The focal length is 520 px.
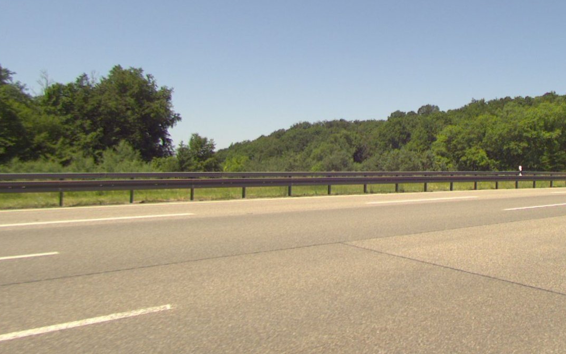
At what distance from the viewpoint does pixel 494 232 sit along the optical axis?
9.88m

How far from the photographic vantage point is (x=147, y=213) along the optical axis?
13463 mm

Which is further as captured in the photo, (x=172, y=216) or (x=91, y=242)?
(x=172, y=216)

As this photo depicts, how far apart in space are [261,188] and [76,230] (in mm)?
13414

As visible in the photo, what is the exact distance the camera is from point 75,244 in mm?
8905

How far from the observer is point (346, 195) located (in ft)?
66.2

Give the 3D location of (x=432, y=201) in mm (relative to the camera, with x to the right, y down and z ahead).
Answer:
(4990, 806, 16924)

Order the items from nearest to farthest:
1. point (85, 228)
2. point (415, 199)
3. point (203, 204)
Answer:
point (85, 228) < point (203, 204) < point (415, 199)

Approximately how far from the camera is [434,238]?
920 centimetres

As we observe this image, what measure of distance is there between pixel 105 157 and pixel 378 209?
233ft

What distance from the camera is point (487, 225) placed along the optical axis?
10724mm

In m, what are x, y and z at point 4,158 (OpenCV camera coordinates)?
(-38.38, -2.65, 78.33)

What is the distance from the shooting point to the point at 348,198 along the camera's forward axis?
18.7 m

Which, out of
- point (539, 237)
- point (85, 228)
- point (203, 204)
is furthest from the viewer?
point (203, 204)

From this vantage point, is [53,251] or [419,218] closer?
[53,251]

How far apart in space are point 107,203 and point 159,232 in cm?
720

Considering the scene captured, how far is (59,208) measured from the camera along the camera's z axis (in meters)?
15.0

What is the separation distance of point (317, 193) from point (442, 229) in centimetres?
1098

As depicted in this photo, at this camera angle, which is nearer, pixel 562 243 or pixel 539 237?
pixel 562 243

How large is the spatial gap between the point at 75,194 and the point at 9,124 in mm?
68138

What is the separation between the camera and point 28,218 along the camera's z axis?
12.7 m

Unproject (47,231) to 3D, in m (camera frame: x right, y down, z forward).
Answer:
(-4.37, 0.97, 10.51)

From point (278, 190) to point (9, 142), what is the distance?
6838 cm
